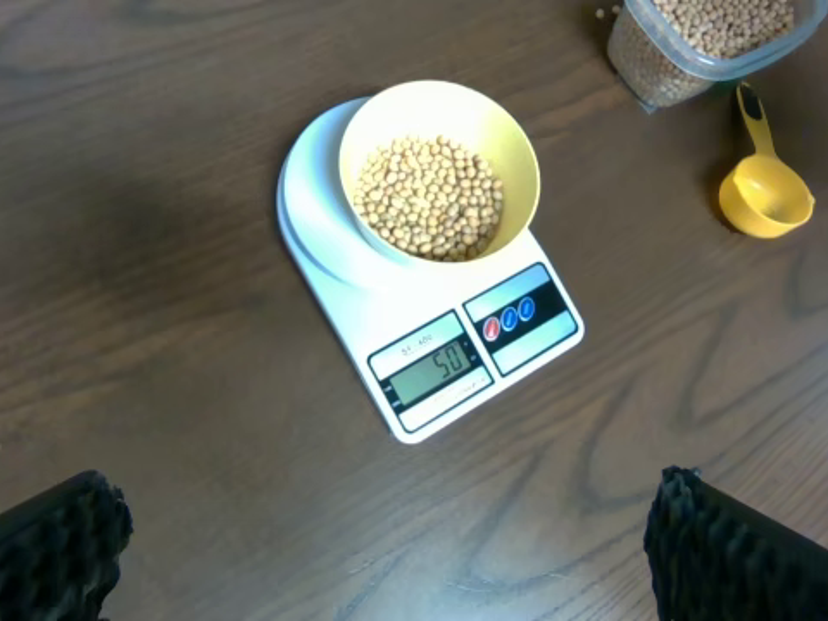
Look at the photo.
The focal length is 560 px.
Current distance from fingertips to the display near <444, 364> (m)?
0.27 m

For the fingers to point straight at the pale yellow bowl near <428, 109>, how much horizontal and vertical travel is needed (m)?
right: 0.02 m / up: 0.03 m

remaining gripper advance to the pale yellow bowl near <428, 109> (m)?
0.31 m

